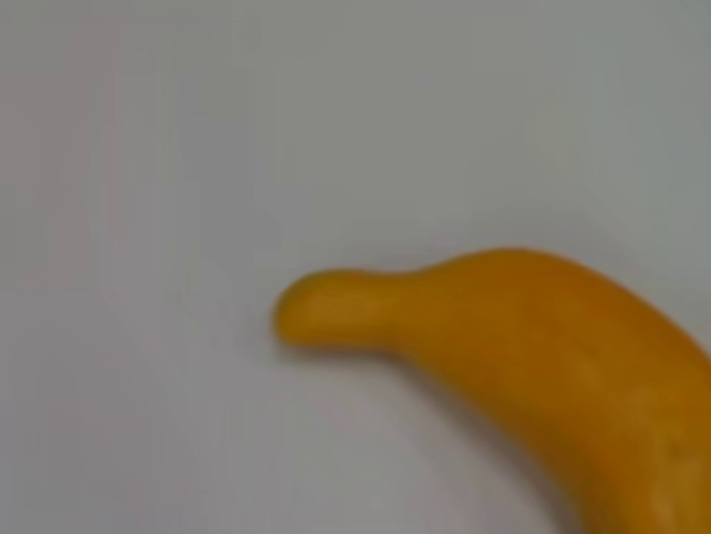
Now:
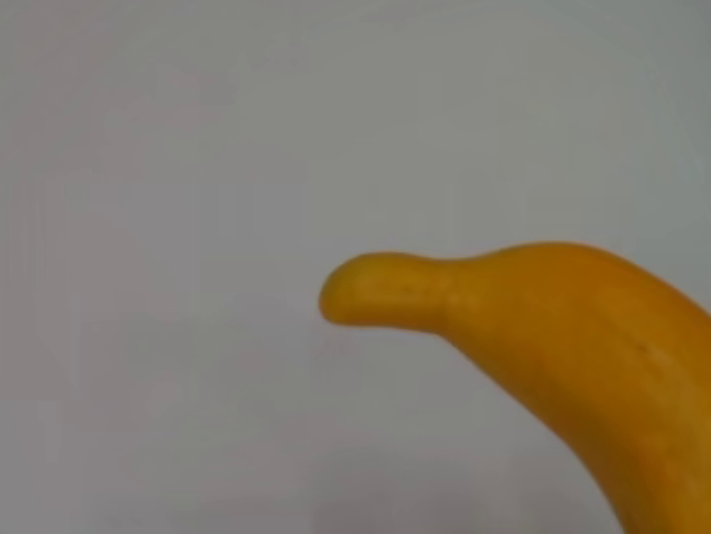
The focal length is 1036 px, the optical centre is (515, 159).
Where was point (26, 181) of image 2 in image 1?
out of view
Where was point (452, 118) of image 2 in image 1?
out of view
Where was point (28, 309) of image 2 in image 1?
out of view
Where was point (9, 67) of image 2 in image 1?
out of view
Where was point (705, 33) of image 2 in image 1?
out of view
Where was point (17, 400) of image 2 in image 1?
out of view
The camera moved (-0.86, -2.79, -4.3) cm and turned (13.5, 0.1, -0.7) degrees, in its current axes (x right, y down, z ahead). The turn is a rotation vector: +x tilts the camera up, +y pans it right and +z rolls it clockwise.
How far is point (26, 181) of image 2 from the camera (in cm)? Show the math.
Match in image 1: out of view, so can't triangulate
Depth: about 35.5 cm
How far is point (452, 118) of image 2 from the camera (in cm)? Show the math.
Match in image 1: out of view, so can't triangulate
Depth: about 40.0 cm
